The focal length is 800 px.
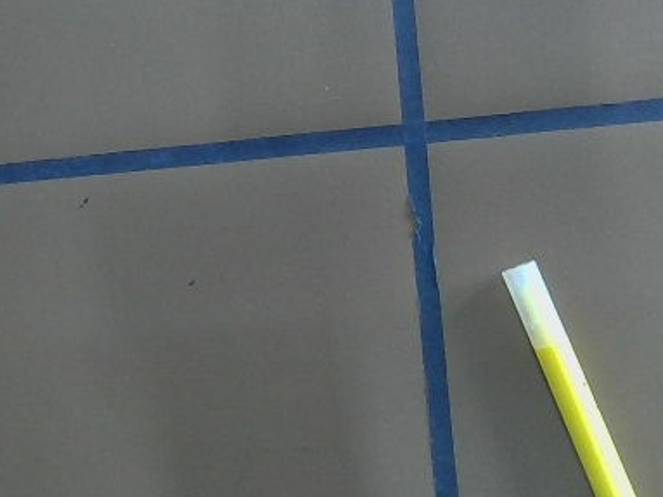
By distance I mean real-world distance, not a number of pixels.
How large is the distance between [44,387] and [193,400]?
0.237 feet

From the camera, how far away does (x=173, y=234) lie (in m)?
0.378

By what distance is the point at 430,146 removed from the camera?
14.33 inches

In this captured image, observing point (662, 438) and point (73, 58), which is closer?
point (662, 438)

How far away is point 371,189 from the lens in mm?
367

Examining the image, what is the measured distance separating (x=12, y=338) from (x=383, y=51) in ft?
0.729

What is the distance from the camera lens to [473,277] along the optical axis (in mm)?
363

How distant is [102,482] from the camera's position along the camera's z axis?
0.384 meters

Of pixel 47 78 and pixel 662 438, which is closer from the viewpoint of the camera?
pixel 662 438

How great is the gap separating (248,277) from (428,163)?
0.099 metres

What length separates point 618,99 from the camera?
1.162 ft

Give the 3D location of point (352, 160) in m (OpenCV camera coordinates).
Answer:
(0.010, -0.041, 0.368)

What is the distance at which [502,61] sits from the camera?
0.359 metres

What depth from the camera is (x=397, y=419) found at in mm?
368

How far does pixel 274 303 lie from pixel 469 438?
10.7 centimetres

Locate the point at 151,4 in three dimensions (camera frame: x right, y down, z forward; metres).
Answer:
(-0.087, -0.117, 0.377)

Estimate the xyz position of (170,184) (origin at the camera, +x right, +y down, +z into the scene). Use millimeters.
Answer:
(-76, -30, 378)

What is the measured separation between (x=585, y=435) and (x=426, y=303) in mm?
87

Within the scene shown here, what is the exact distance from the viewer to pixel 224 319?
376 mm

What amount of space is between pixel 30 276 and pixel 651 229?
0.289 m
